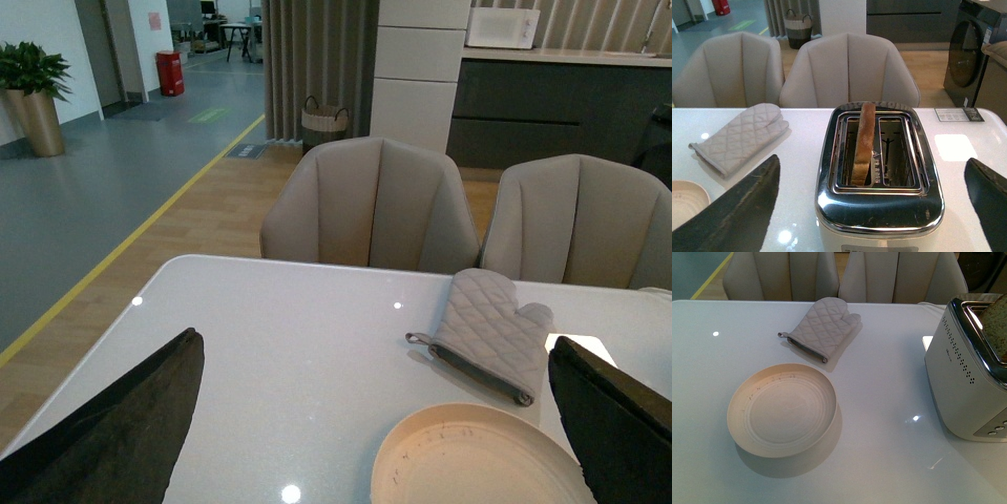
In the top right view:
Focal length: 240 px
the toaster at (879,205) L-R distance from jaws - right: 2.2 cm
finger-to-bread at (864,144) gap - 19.8 cm
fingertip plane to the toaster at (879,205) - 10.1 cm
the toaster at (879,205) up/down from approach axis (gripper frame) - down: 15.3 cm
